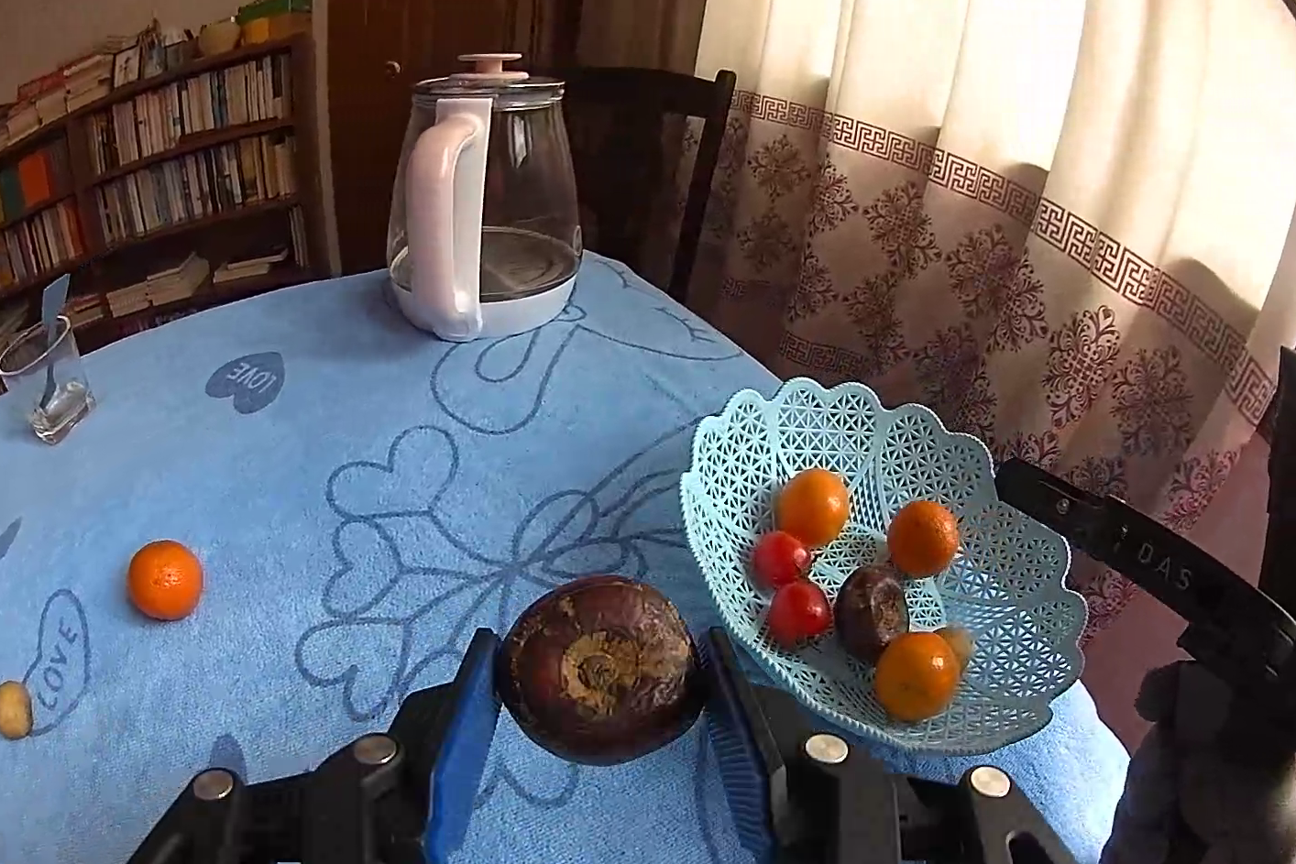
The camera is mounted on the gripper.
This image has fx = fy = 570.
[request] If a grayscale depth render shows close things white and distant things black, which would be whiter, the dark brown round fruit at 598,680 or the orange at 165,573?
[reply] The dark brown round fruit
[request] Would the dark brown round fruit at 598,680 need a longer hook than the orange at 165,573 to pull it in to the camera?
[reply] No
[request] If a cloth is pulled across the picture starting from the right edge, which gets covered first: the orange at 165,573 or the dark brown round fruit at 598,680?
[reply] The dark brown round fruit
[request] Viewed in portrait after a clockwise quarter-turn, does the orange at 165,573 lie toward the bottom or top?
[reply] Top
